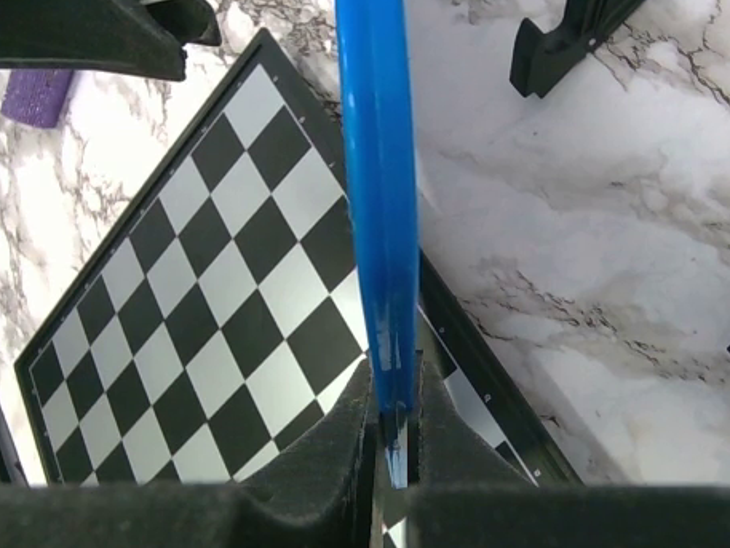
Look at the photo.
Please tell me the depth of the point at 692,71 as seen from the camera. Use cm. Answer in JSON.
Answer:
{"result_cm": 23.8}
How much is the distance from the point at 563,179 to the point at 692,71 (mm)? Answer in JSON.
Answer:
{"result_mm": 66}
